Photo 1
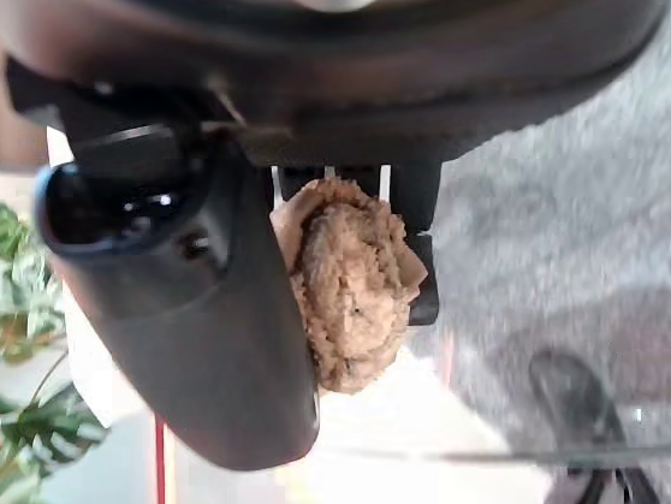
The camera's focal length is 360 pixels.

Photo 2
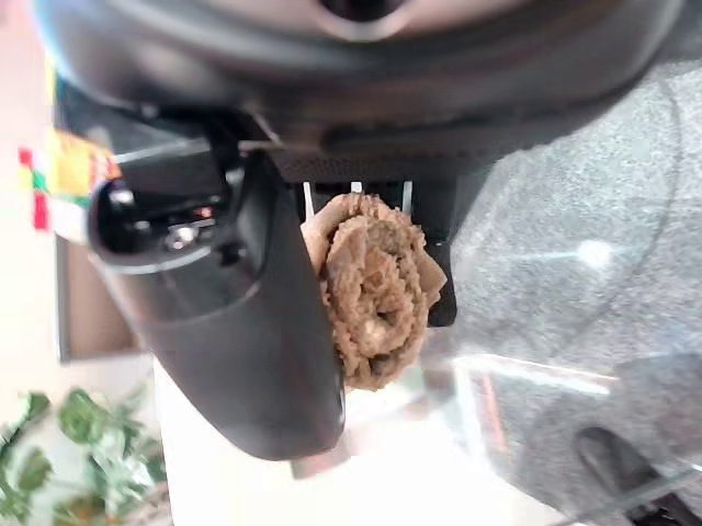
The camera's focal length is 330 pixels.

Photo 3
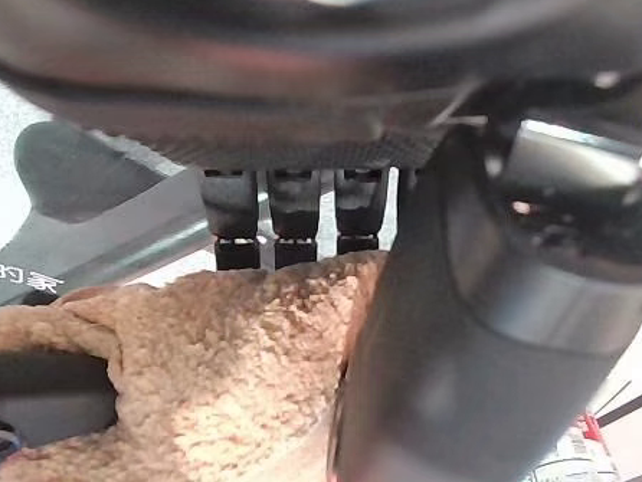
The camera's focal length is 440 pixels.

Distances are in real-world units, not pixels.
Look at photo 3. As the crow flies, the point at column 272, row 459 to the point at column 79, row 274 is 398 millimeters.
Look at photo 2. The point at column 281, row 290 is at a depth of 68 millimeters.
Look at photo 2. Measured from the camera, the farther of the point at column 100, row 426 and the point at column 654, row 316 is the point at column 100, row 426.
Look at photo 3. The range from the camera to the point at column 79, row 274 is 432 millimeters.
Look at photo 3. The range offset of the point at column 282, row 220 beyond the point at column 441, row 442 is 62 millimeters.
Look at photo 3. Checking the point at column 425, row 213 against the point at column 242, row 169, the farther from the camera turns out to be the point at column 242, row 169.
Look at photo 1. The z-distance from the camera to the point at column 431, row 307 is 133 millimeters.
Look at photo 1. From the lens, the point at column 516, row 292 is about 502 millimeters away.
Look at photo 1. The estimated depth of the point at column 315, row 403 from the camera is 96 millimeters.
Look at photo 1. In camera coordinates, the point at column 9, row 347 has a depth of 1087 millimeters.
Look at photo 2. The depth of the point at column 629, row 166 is 495 millimeters.
